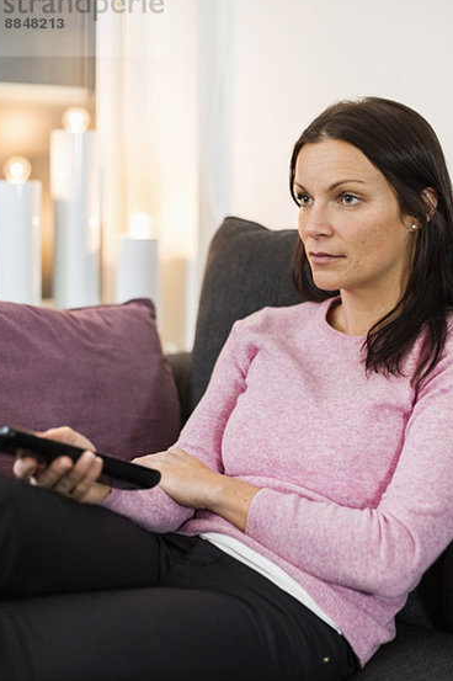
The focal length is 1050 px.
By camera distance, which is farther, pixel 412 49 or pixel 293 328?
pixel 412 49

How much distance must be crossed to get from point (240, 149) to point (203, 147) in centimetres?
14

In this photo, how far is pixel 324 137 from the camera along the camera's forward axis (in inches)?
61.5

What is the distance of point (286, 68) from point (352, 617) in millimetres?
1467

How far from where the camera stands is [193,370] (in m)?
2.06

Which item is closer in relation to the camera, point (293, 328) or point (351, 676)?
point (351, 676)

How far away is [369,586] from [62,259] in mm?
1971

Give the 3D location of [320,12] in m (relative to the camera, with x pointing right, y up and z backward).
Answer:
(0.21, 0.72, -2.31)

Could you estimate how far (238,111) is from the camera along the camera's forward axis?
2.63m

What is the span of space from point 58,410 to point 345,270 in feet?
1.94

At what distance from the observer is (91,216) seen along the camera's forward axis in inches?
120

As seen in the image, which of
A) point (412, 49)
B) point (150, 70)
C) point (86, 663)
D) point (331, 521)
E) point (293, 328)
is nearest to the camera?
point (86, 663)

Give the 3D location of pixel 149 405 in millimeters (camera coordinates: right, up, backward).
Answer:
(-144, -122, -1960)

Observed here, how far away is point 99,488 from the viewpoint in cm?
143

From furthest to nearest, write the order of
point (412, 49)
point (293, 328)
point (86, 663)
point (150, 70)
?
point (150, 70) > point (412, 49) > point (293, 328) > point (86, 663)

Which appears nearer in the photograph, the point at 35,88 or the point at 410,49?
the point at 410,49

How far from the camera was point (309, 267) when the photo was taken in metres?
1.81

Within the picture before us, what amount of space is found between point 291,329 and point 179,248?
4.51ft

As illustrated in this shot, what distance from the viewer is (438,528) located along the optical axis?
4.32 ft

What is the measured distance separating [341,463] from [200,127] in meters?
1.50

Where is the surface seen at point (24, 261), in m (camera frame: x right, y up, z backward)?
(-0.56, 0.22, -2.91)

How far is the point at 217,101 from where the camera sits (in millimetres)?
2677

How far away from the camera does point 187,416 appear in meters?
2.13
